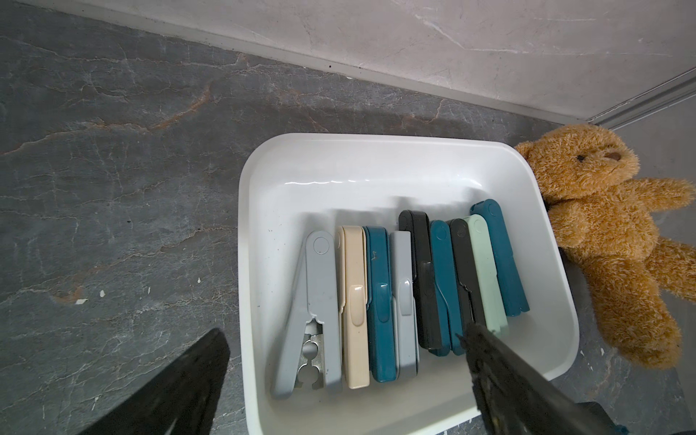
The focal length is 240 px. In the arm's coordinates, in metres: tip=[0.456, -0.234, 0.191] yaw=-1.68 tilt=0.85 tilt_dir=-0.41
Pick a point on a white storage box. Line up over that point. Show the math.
White storage box: pixel (264, 169)
Where the gripper would land: (298, 318)
Offset right in the picture ~ -0.042 m
Offset up in the picture ~ 0.120 m
Picture right, in the arm's axes = (cos(yaw), sin(yaw)) = (cos(-1.68), sin(-1.68)) = (-0.109, -0.994)
Picture up, in the arm's axes = (-sin(yaw), cos(yaw)) = (0.994, -0.109)
Move = offset right * picture right + offset up * picture up = -0.042 * (-0.109, -0.994) + 0.120 * (0.994, -0.109) = (0.124, 0.029) m
Goal = tip + move = (0.456, -0.234) + (0.124, 0.029) = (0.580, -0.205) m
Distance to move = sqrt(0.124**2 + 0.029**2) = 0.127 m
Lined up before moving (within 0.02 m)? 0.127 >= 0.02, so no
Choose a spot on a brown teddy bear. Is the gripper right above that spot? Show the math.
Brown teddy bear: pixel (602, 226)
Where the gripper would land: (298, 318)
Offset right in the picture ~ 0.404 m
Offset up in the picture ~ 0.102 m
Picture right, in the arm's axes = (cos(yaw), sin(yaw)) = (cos(-1.68), sin(-1.68)) = (-0.109, -0.994)
Picture up, in the arm's axes = (-sin(yaw), cos(yaw)) = (0.994, -0.109)
Move = offset right * picture right + offset up * picture up = 0.404 * (-0.109, -0.994) + 0.102 * (0.994, -0.109) = (0.057, -0.413) m
Goal = tip + move = (0.456, -0.234) + (0.057, -0.413) = (0.513, -0.647) m
Distance to move = sqrt(0.057**2 + (-0.413)**2) = 0.417 m
Lined up (within 0.02 m)? 0.417 >= 0.02, so no
